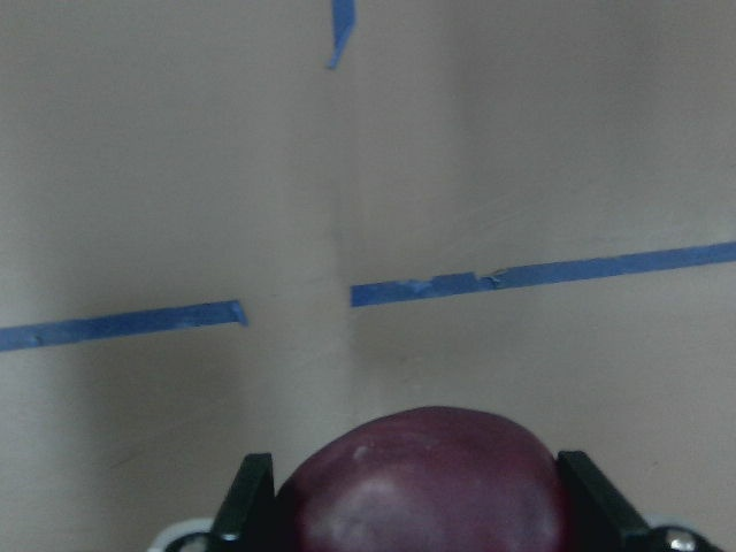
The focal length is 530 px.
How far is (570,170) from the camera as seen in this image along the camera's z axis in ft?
0.83

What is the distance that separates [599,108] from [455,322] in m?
0.12

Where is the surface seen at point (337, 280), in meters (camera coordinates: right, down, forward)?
(-0.015, 0.001, 0.242)

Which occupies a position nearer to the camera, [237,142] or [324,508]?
[324,508]

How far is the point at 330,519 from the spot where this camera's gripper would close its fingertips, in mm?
28

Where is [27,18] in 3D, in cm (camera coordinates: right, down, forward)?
(-13.5, -10.2, 20.8)

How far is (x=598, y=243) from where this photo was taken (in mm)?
260

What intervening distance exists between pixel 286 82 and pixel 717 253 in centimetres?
22.9

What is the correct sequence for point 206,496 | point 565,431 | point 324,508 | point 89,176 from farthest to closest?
point 565,431
point 206,496
point 89,176
point 324,508

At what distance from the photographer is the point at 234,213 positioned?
0.757 ft

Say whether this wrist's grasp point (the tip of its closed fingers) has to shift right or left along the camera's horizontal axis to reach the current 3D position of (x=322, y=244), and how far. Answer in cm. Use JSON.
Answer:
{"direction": "left", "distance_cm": 3.4}

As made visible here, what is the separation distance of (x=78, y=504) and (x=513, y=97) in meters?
0.27

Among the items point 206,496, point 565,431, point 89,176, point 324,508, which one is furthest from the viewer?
point 565,431

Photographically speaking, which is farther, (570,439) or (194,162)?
(570,439)

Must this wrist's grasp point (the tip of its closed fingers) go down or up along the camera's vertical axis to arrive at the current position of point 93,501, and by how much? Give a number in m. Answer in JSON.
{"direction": "down", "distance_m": 0.043}

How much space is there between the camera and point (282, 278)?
0.24 m

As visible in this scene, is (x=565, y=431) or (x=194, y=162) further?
(x=565, y=431)

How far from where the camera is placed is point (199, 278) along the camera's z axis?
23.2 centimetres

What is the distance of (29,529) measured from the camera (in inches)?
9.29

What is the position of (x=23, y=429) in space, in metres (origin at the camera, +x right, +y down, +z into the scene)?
(-0.150, 0.066, 0.230)

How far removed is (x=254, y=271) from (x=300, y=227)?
1.12 inches

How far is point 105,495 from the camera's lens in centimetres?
23.9

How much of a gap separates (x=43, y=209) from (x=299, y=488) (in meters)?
0.16

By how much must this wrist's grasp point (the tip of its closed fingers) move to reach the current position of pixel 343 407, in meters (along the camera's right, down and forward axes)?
(-0.026, 0.004, 0.091)

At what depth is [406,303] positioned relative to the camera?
249 millimetres

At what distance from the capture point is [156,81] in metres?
0.22

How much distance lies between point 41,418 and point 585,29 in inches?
11.74
